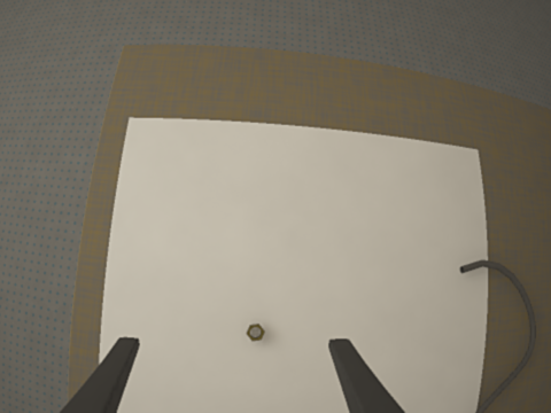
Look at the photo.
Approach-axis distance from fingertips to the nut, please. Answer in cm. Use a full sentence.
The remaining forward travel before the fingers are even with the nut is 13.3 centimetres.
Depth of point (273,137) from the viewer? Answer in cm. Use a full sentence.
Measured from the camera, point (273,137) is 30.4 centimetres away.
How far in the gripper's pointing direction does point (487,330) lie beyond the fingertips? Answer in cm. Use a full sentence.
The axial distance from the jaws to point (487,330) is 13.1 centimetres.
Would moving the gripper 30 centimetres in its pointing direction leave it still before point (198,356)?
No.
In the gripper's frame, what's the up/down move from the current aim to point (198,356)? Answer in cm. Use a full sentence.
In the wrist view, the vertical jog that puts the tool tip in line with point (198,356) is 11.2 centimetres down.
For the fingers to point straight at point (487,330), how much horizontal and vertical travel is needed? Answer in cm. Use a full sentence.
The lateral and vertical move bringing the gripper in line with point (487,330) is 24.2 centimetres to the right and 11.0 centimetres down.
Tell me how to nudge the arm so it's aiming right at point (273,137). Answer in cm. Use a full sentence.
Pointing the fingers straight at point (273,137) calls for a shift of 3.4 centimetres to the right and 5.3 centimetres up.
